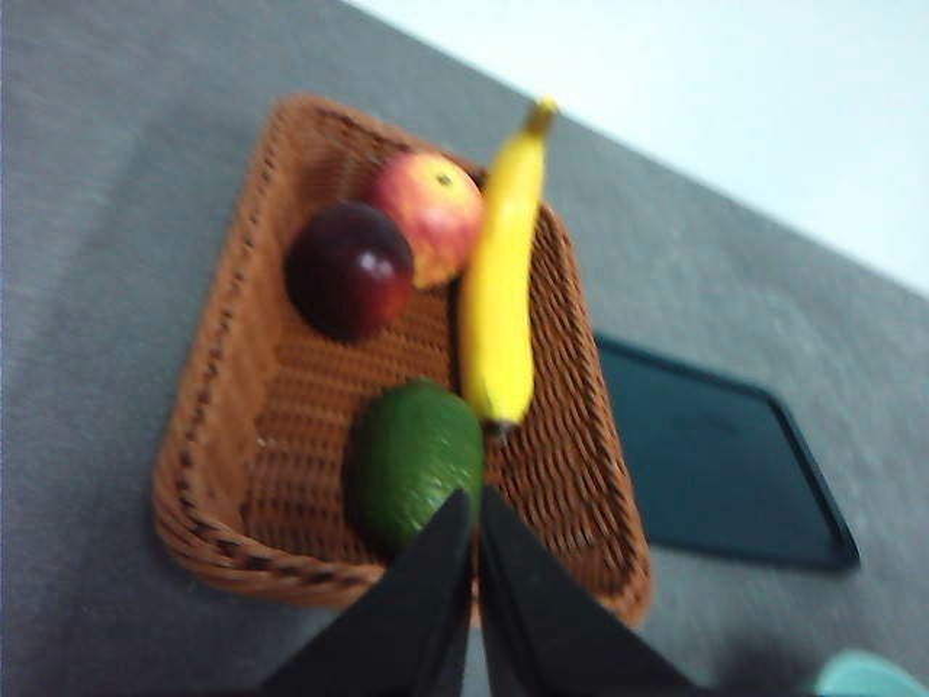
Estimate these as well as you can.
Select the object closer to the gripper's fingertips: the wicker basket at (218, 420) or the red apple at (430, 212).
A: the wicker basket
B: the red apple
A
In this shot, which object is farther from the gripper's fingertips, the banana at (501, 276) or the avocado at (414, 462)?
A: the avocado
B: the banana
B
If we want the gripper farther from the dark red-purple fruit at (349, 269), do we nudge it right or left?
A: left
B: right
B
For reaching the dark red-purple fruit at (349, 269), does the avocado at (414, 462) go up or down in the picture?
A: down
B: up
B
